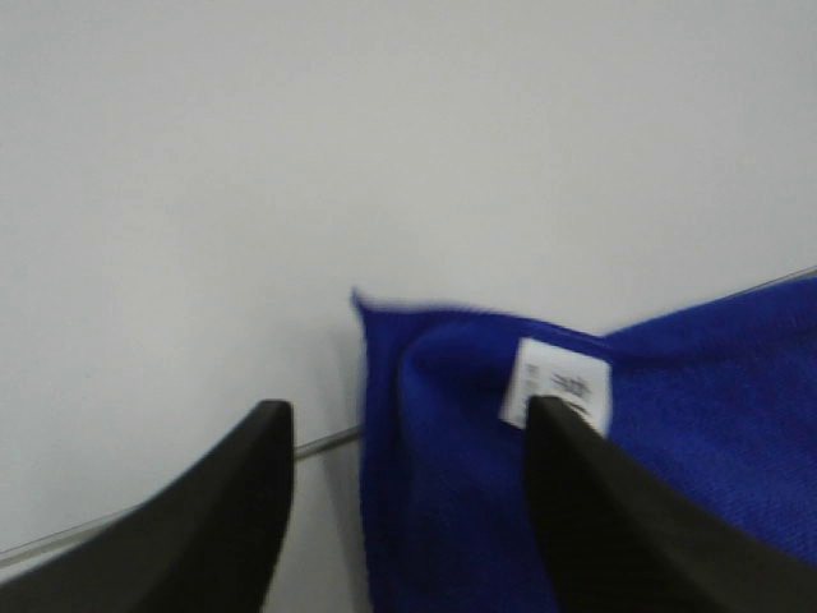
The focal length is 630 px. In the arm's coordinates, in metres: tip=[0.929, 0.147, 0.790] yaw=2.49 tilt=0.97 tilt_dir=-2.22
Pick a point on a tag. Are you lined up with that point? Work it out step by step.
Tag: at (545, 369)
Going straight down, the gripper lands at: (402, 525)
Gap right in the picture: about 0.045 m
Gap up in the picture: about 0.046 m
Picture right, in the arm's axes = (cos(yaw), sin(yaw)) = (cos(2.49), sin(2.49)) = (-0.795, 0.606)
Picture up, in the arm's axes = (-sin(yaw), cos(yaw)) = (-0.606, -0.795)
Move = gap right * picture right + gap up * picture up = 0.045 * (-0.795, 0.606) + 0.046 * (-0.606, -0.795) = (-0.064, -0.009) m
New position = tip + move = (0.929, 0.147) + (-0.064, -0.009) = (0.865, 0.138) m
Length of the move = sqrt((-0.064)^2 + (-0.009)^2) = 0.065 m
Lined up (within 0.02 m)? 0.065 >= 0.02, so no
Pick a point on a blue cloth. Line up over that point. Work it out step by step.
Blue cloth: at (716, 377)
Going straight down, the gripper lands at: (402, 525)
Gap right in the picture: about 0.098 m
Gap up in the picture: about 0.045 m
Picture right, in the arm's axes = (cos(yaw), sin(yaw)) = (cos(2.49), sin(2.49)) = (-0.795, 0.606)
Picture up, in the arm's axes = (-sin(yaw), cos(yaw)) = (-0.606, -0.795)
Move = gap right * picture right + gap up * picture up = 0.098 * (-0.795, 0.606) + 0.045 * (-0.606, -0.795) = (-0.105, 0.024) m
New position = tip + move = (0.929, 0.147) + (-0.105, 0.024) = (0.824, 0.171) m
Length of the move = sqrt((-0.105)^2 + 0.024^2) = 0.108 m
Lined up before the move (within 0.02 m)? 0.108 >= 0.02, so no
